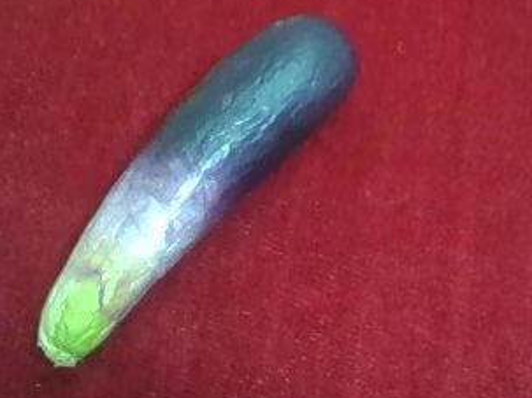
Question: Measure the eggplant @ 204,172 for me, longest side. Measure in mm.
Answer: 146 mm

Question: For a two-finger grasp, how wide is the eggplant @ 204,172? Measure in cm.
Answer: 3.5 cm

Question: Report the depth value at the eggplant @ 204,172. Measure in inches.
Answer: 14.3 in

